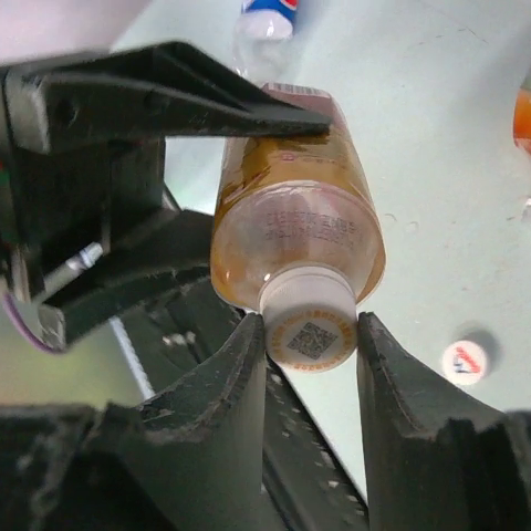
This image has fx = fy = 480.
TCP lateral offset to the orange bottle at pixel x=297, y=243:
0.006 m left
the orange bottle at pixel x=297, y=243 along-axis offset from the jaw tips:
0.025 m
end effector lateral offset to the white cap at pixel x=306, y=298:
0.002 m left
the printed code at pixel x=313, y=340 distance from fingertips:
0.011 m
